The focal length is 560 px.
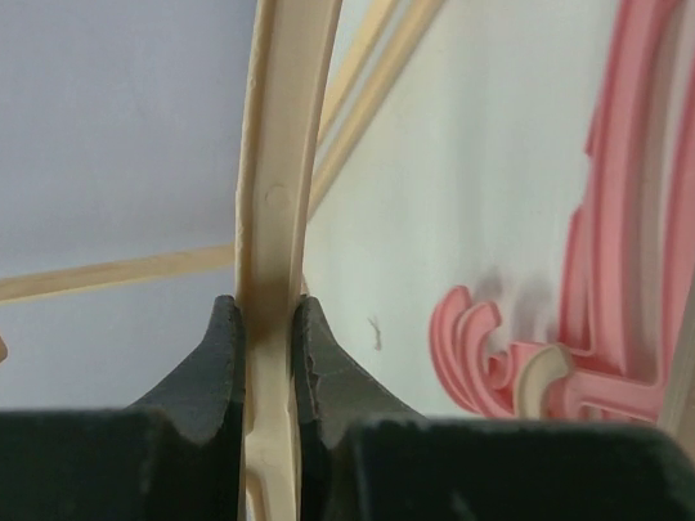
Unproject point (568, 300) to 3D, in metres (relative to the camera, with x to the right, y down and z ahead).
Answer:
(0.112, 0.020, 0.303)

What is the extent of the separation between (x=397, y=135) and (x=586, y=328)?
0.20 m

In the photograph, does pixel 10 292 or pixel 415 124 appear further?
pixel 10 292

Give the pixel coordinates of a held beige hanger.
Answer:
(283,126)

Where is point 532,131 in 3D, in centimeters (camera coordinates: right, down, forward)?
(9.7, -6.9, 30.7)

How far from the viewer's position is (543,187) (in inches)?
12.08

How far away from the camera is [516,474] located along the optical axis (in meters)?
0.03

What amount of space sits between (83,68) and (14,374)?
1.213 ft

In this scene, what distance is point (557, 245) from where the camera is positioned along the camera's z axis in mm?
304

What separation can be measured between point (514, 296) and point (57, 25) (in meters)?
0.54

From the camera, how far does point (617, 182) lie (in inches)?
10.11

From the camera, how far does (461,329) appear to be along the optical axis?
1.119ft

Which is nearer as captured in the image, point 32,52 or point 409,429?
point 409,429

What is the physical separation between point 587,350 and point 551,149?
0.334ft

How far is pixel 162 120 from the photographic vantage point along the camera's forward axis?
2.080 ft

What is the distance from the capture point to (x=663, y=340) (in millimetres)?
245

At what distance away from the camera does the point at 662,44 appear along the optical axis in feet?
0.77
